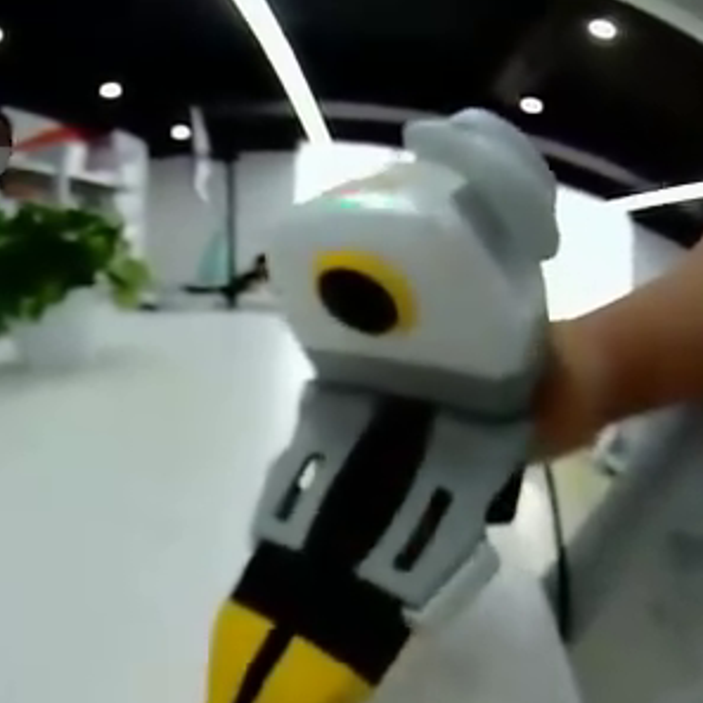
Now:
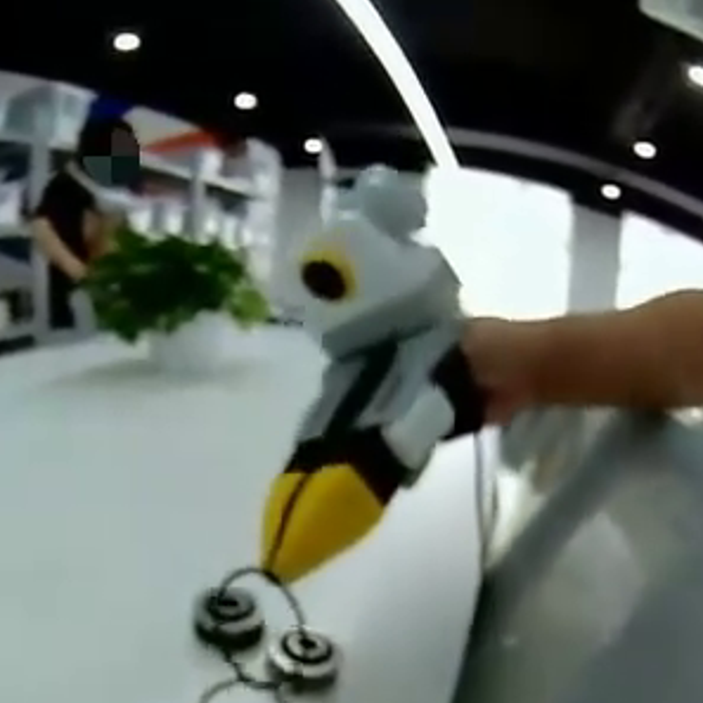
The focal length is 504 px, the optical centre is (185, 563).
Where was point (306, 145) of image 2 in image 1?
[173, 132]
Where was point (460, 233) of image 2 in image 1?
hidden
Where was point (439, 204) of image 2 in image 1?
[307, 180]
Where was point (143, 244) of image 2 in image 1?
[0, 218]
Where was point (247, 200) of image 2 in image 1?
[113, 192]
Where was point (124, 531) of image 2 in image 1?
out of view
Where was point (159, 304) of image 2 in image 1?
[23, 285]
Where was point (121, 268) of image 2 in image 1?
out of view
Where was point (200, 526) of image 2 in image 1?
[110, 589]
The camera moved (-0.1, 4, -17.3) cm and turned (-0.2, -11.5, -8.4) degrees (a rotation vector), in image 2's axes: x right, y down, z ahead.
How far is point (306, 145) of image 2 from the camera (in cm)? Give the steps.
In image 1: (173, 132)
Lens distortion: too large to triangulate
Estimated depth ≈ 373.5 cm
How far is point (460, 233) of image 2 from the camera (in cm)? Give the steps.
In image 1: hidden, so can't triangulate
Estimated depth ≈ 355.4 cm
